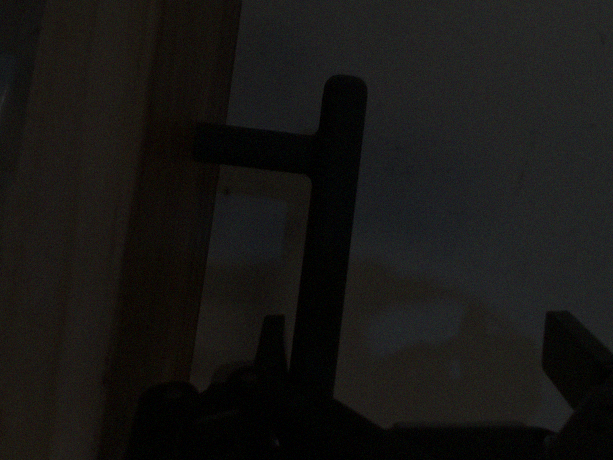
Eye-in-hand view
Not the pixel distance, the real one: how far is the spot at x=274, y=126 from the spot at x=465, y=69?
91 millimeters
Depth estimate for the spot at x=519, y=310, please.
253 millimeters
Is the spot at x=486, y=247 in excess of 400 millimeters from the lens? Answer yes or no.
no
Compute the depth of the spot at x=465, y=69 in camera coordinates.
265 millimeters
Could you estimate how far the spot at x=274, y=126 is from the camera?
265 millimeters
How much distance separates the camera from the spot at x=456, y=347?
253 millimeters
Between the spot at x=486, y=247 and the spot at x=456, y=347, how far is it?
46 millimeters
